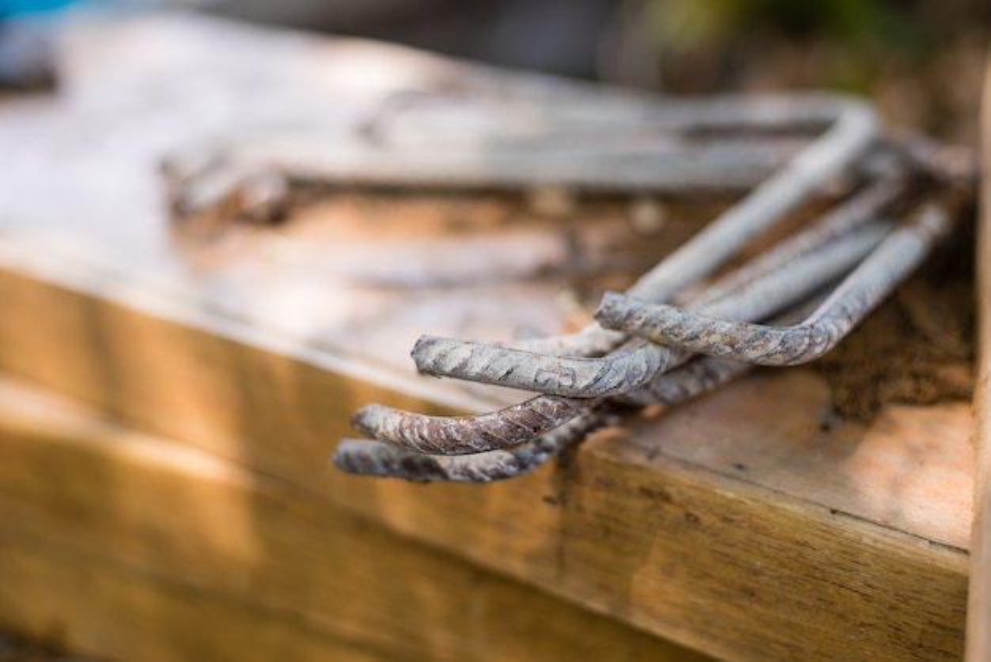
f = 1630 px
Tell me the distance between the camera and the rusty metal rod at pixel (x=641, y=353). Tell me briefly. -> Estimated at 44.2 cm.
Tell me the distance between the camera and the spot at pixel (x=334, y=515). Tell me briefly. -> Estimated at 56.6 cm.
Tell me the distance between the camera and the rebar rod at pixel (x=785, y=338). Tell me briefly. -> Estimated at 44.1 cm.
Tell me the distance between the camera and the spot at pixel (x=527, y=368). Tell me briefly. -> Estimated at 43.0 cm.
Tell me the distance between the camera and the spot at pixel (x=148, y=246). Tell me briefly. -> Estimated at 61.2 cm.
